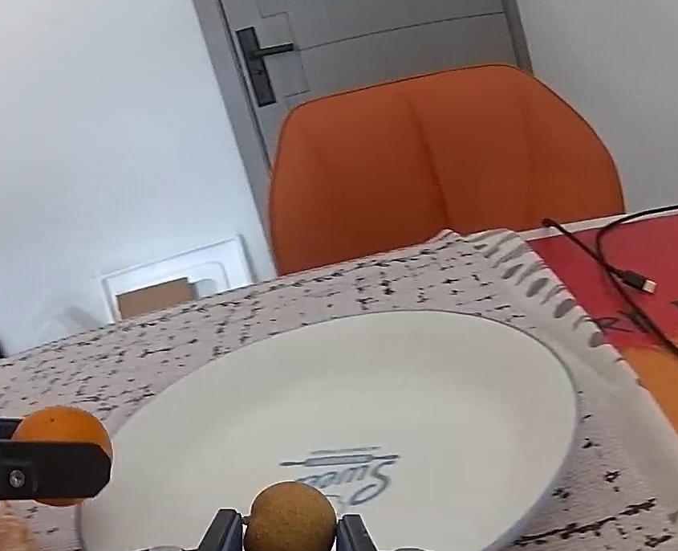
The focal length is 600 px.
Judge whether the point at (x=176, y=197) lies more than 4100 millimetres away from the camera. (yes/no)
no
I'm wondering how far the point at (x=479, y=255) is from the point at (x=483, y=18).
1405 millimetres
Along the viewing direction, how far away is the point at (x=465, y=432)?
250 millimetres
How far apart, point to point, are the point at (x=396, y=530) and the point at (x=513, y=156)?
682 millimetres
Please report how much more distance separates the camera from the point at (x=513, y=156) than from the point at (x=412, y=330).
493 millimetres
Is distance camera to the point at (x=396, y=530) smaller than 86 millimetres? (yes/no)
no
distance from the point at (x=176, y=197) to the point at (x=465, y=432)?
1610 millimetres
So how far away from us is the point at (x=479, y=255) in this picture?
466 millimetres
